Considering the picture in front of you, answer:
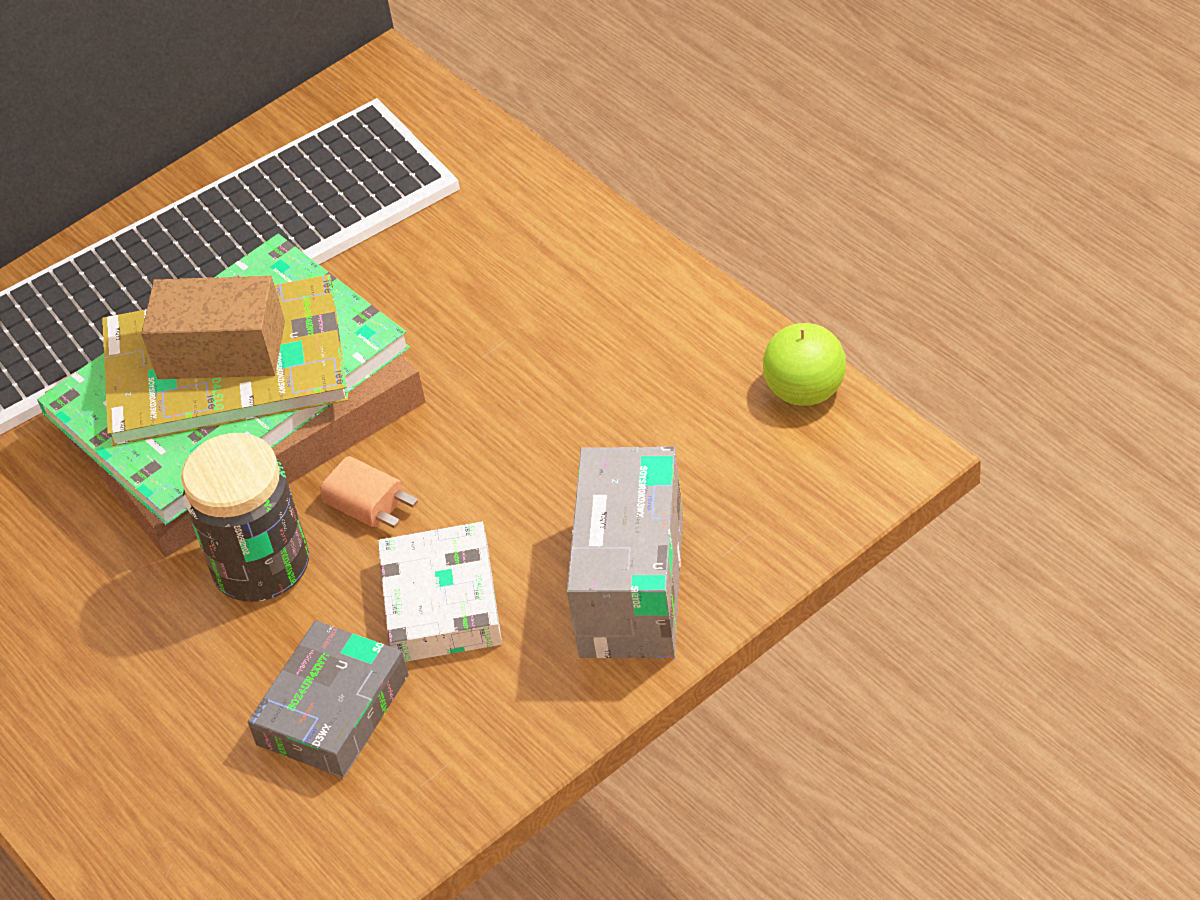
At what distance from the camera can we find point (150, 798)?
1.63m

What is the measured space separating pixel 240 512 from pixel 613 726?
291 mm

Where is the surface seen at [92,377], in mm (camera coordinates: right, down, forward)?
(-378, -54, 1809)

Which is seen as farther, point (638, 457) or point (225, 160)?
point (225, 160)

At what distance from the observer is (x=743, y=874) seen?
2.23 metres

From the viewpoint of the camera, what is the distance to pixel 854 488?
5.697ft

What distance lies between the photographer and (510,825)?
5.199 feet

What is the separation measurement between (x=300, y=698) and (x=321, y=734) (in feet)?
0.11

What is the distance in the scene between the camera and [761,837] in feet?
7.41

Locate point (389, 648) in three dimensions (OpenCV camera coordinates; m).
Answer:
(-0.143, 0.135, 1.649)

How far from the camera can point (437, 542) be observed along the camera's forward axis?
171.0 cm

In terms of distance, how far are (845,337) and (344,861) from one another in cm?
122.3

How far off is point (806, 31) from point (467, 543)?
1.45m

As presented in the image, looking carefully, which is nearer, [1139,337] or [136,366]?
[136,366]

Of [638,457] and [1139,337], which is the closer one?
[638,457]

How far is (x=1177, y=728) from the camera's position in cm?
228.9

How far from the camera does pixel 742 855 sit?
2248mm

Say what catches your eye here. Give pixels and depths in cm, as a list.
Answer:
- jar (244, 517): 165.3 cm
